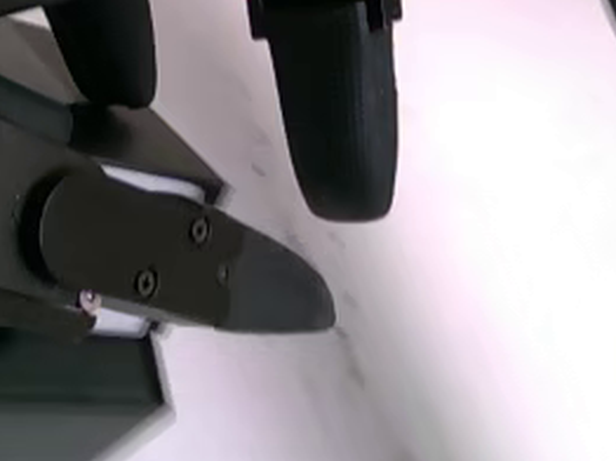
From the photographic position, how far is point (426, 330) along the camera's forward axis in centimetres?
36.4

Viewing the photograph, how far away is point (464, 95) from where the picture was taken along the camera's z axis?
1.715 ft

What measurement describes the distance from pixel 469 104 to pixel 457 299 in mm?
162

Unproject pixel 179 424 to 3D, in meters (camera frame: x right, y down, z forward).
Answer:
(-0.036, 0.053, 0.257)

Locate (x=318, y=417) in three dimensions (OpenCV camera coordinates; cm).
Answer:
(0.2, 5.7, 29.6)

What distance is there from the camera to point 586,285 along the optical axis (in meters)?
0.48

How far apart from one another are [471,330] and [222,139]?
4.96 inches

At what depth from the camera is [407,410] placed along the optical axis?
0.33m

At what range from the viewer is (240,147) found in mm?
353

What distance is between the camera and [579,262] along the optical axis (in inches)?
19.18

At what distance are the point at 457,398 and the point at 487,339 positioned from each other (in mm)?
46

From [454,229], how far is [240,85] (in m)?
0.12

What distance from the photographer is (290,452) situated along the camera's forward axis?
280 mm

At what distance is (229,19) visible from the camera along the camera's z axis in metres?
0.41

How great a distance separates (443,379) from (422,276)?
0.157 feet

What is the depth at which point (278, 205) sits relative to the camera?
13.69 inches

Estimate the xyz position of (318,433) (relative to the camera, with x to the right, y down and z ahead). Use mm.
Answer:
(2, 61, 292)
